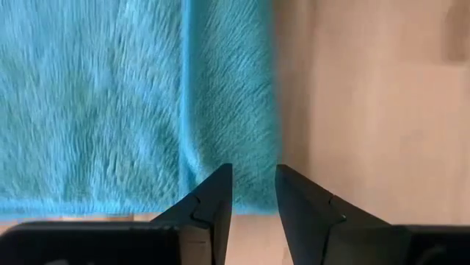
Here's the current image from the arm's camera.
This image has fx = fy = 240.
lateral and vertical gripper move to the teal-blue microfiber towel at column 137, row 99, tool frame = 6.1 centimeters to the left, 3.1 centimeters up.
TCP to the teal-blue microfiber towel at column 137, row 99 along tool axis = 2.4 centimeters.
